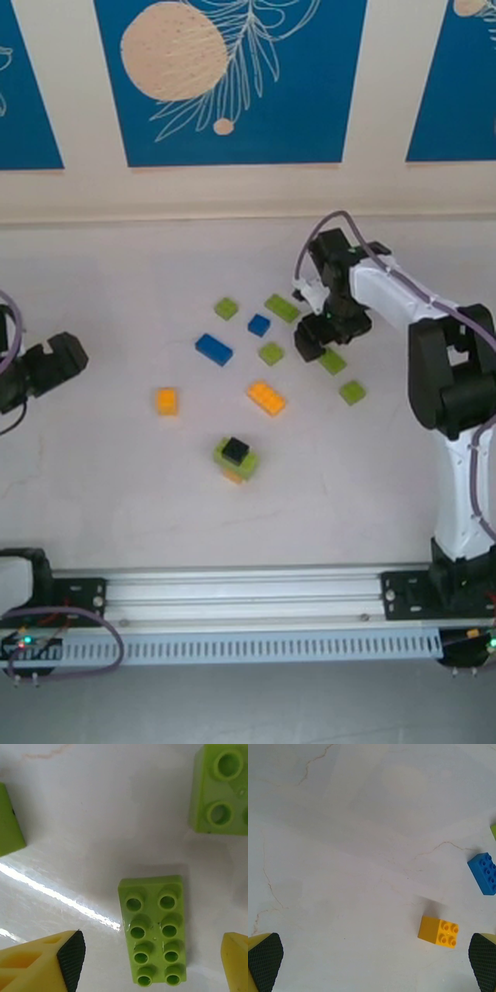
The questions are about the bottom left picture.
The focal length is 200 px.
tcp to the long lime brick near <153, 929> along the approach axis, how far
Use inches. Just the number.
0.5

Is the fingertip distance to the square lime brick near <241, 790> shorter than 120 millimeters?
Yep.

